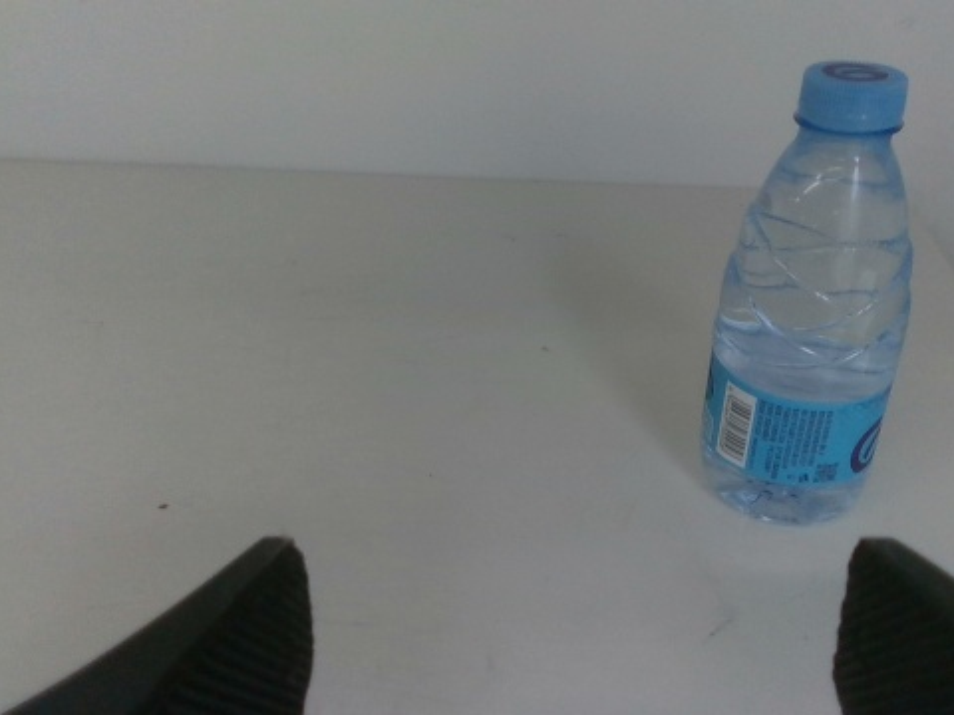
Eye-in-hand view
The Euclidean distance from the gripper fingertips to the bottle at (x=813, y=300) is 0.202m.
